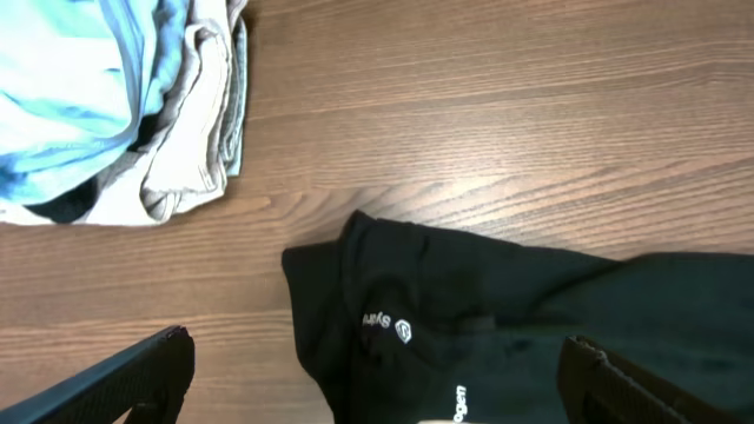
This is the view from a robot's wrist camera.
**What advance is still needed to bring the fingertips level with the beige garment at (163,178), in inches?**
9.1 in from the fingertips.

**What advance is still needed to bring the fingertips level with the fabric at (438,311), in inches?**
9.0 in from the fingertips.

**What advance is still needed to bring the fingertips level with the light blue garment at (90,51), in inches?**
8.7 in from the fingertips.

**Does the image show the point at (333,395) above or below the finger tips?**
In the image, the point at (333,395) is below the finger tips.

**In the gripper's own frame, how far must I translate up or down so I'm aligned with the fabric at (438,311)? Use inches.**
The up/down move of the end effector in its own frame that lines it up with the fabric at (438,311) is 7.3 in down.

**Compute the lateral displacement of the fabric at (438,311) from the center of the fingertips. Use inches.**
2.4 in right to line up with the fabric at (438,311).

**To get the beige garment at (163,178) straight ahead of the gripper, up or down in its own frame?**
In the tool frame, pointing straight at the beige garment at (163,178) requires the gripper to move down.

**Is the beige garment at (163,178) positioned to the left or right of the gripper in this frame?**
From what I can see, left.

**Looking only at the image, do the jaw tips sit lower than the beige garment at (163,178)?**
Yes.

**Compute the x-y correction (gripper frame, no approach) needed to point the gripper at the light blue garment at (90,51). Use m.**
In the gripper's own frame, pointing the fingers straight at the light blue garment at (90,51) calls for a shift of 0.206 m left and 0.057 m up.

